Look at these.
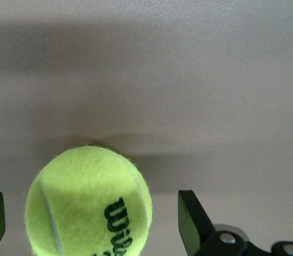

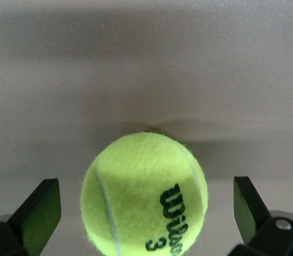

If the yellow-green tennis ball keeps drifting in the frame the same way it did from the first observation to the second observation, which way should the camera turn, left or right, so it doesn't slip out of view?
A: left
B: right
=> B
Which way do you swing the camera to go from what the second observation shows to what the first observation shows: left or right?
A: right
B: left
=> A
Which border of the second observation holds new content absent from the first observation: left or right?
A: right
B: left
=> B
